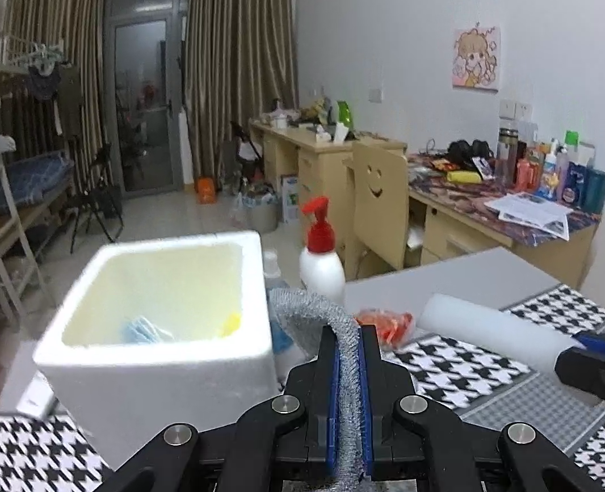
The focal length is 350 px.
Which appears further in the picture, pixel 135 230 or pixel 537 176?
pixel 135 230

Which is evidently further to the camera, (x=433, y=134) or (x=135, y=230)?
(x=135, y=230)

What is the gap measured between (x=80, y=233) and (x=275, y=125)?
2006 mm

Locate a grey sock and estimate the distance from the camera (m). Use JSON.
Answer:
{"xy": [349, 423], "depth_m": 0.086}

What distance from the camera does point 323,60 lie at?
2.811 meters

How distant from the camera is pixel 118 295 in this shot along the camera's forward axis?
12.34 inches

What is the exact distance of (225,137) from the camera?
347.1 centimetres

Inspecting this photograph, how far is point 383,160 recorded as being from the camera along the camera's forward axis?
1141mm

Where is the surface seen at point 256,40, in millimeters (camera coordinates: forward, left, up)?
(3225, 550, 2164)

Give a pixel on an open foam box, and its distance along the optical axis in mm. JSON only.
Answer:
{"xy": [156, 304], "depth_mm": 344}

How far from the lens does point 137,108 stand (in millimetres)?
3257

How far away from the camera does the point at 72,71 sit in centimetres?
251.5

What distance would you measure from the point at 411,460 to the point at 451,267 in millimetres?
580

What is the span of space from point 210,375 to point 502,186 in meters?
1.205

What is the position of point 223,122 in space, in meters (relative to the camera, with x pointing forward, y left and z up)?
(3.435, 0.851, 1.278)

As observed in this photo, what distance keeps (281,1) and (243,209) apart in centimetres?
240.8

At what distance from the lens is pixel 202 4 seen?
286.0cm

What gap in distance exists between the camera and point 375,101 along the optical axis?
217.0cm

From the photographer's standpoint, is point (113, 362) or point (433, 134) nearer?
point (113, 362)
